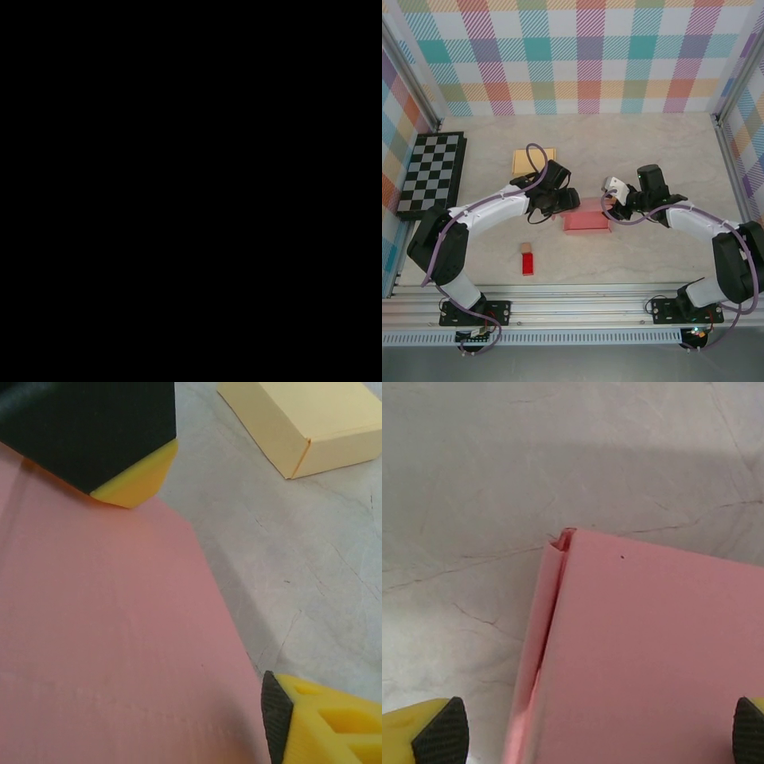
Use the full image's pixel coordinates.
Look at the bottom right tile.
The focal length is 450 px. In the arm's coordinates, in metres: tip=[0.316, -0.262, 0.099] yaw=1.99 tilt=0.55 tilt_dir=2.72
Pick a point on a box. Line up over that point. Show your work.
Box: at (727, 677)
Spot straight below the gripper: (589, 711)
Gap right in the image ~ 0.035 m
Gap up in the image ~ 0.004 m
Image right, in the arm's axes = (cos(yaw), sin(yaw)) = (cos(1.99), sin(1.99)) = (-0.407, 0.913)
Image up, in the arm's axes = (-sin(yaw), cos(yaw)) = (-0.913, -0.407)
Move = gap right * image right + gap up * image up = 0.035 * (-0.407, 0.913) + 0.004 * (-0.913, -0.407) = (-0.018, 0.030) m
Goal = tip + move = (0.316, -0.262) + (-0.018, 0.030) = (0.298, -0.232) m
Distance to move = sqrt((-0.018)**2 + 0.030**2) = 0.035 m
Lined up before moving (within 0.02 m)? 0.035 >= 0.02, so no
